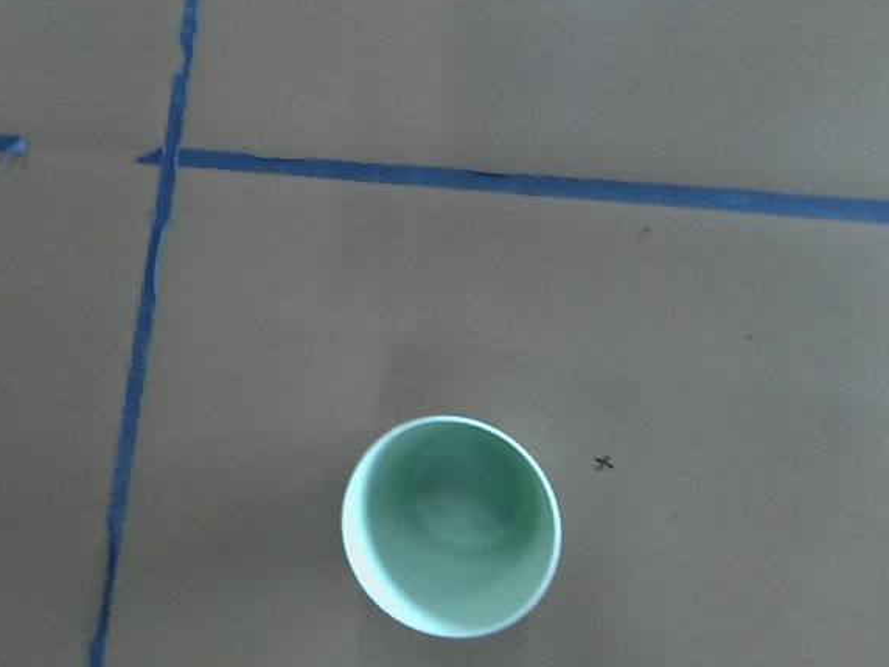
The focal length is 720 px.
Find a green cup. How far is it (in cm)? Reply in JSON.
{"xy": [453, 548], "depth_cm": 32.6}
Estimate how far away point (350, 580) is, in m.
0.34
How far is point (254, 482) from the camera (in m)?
0.36
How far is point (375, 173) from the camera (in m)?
0.36
